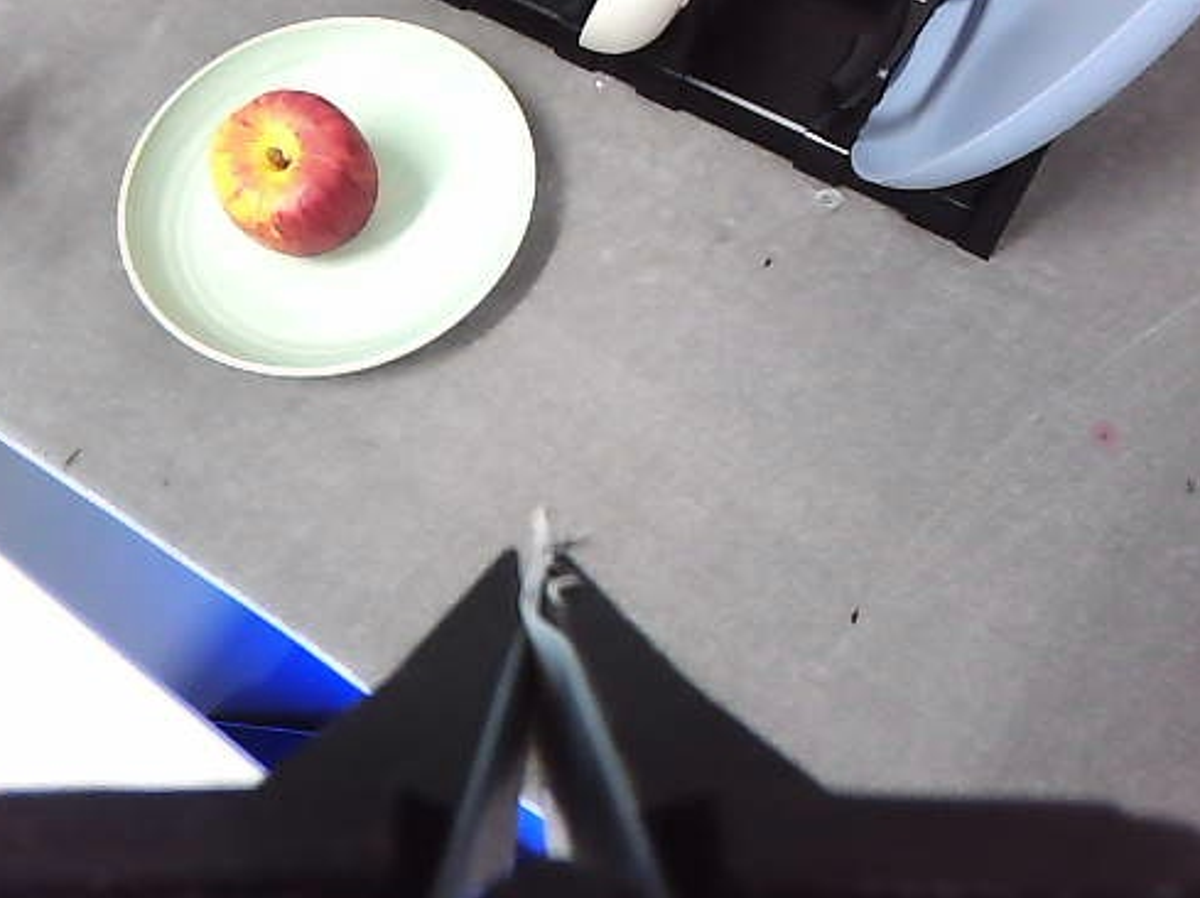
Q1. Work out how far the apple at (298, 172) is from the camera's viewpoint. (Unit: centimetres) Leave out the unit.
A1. 47.8

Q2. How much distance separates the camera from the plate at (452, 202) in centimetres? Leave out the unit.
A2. 54.1

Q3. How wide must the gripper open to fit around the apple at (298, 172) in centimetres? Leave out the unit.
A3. 7.5

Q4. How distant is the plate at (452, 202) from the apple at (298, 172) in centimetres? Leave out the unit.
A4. 8.8

